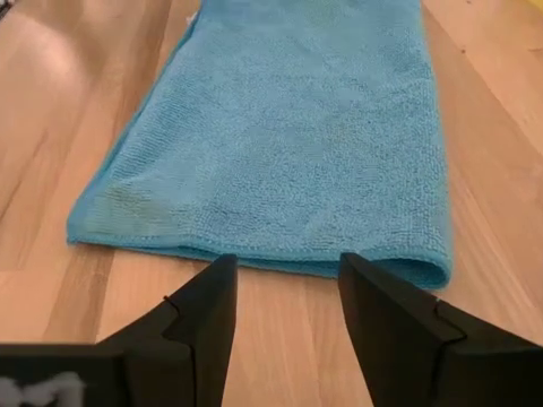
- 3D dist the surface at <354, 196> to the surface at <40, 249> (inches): 6.5
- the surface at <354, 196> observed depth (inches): 7.4
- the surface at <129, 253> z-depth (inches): 7.2
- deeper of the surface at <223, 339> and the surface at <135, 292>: surface at <135, 292>
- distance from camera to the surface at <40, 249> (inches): 7.3
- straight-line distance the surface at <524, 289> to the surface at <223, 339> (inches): 5.7
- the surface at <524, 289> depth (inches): 6.4
